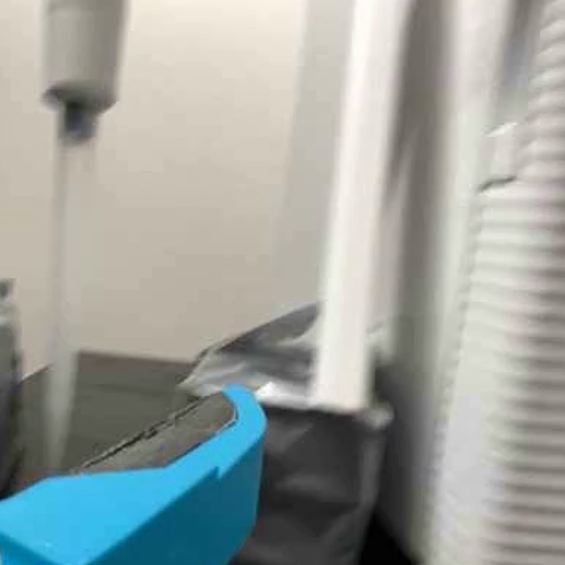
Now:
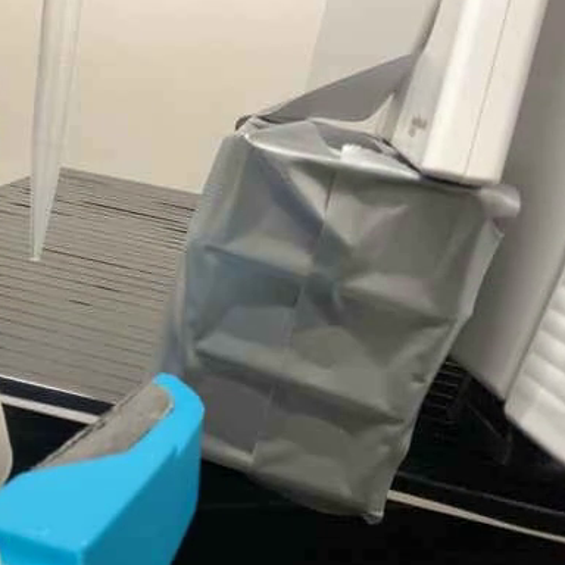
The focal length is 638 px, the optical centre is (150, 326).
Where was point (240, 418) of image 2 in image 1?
out of view
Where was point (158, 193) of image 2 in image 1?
[163, 367]
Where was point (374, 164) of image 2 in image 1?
[287, 396]
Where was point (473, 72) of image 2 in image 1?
[333, 341]
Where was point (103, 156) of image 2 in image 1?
[114, 338]
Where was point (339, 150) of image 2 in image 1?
[259, 389]
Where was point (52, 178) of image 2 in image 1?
[62, 421]
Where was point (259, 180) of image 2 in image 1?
hidden
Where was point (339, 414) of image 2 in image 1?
out of view
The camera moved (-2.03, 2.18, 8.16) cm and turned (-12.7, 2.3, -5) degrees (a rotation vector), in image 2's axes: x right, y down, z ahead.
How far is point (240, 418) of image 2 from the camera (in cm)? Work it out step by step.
Match in image 1: out of view, so can't triangulate
Depth by eye ≈ 22.1 cm
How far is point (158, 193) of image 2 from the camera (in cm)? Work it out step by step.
Match in image 1: (163, 367)
Lens distortion: small
Without the rotation = (163, 367) rotated by (12.7, -2.3, 5) degrees = (140, 225)
Parallax in y = 225 − 193 = 32 px
Pixels from centre = 225 − 326 = -101 px
Depth = (focal length × move down − pixels from centre × move ahead) ÷ parallax = (638 × 2.18 − (-101) × 8.16) ÷ 32 = (1390.84 − (-824.16)) ÷ 32 = 2215 ÷ 32 = 69.2 cm
